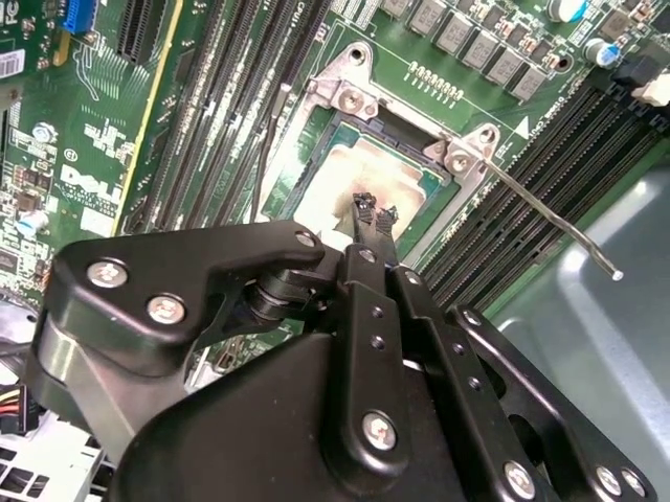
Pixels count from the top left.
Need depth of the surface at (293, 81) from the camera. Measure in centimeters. Around 14.5 centimeters.
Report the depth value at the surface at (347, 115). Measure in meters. That's 0.148 meters.
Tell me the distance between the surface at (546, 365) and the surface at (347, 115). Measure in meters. It comes to 0.126 meters.
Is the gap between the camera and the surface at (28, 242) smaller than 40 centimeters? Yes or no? yes
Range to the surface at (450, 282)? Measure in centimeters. Depth: 19.0 centimeters.
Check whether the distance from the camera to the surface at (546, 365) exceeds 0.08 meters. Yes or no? yes
